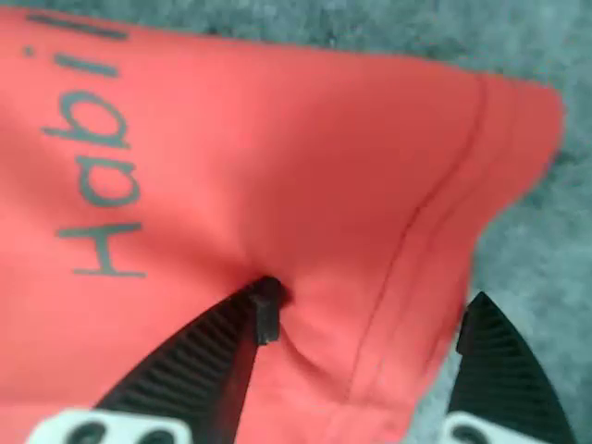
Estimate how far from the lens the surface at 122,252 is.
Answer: 11.2 centimeters
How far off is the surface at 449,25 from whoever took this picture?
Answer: 8.9 centimeters
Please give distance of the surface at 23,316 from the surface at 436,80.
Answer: 12.8 centimeters
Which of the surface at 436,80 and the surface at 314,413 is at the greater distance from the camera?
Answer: the surface at 314,413
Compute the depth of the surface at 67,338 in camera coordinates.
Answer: 12.7 centimeters
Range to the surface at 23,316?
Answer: 12.1 centimeters
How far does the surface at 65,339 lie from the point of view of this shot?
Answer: 12.7 centimeters
